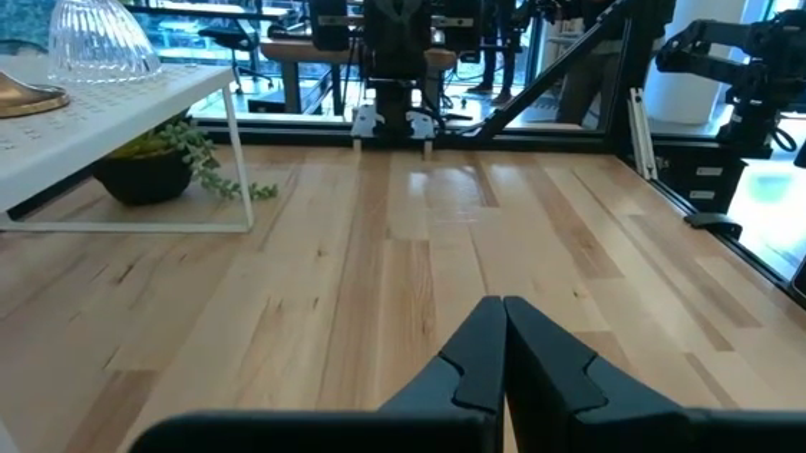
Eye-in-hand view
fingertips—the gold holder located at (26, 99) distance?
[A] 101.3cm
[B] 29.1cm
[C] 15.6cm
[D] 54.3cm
B
